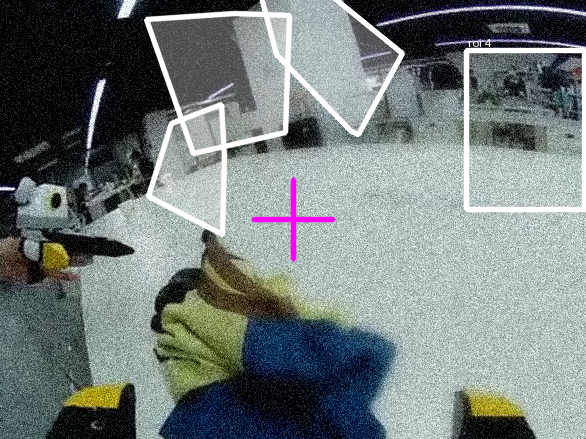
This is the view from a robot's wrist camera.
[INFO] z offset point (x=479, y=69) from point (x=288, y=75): 201.6 centimetres
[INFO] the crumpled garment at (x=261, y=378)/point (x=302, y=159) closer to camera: the crumpled garment at (x=261, y=378)
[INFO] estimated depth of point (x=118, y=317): 36.7 centimetres
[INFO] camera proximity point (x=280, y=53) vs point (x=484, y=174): point (x=484, y=174)
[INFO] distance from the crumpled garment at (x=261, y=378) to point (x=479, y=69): 734.0 centimetres
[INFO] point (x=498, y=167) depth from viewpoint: 58.9 centimetres
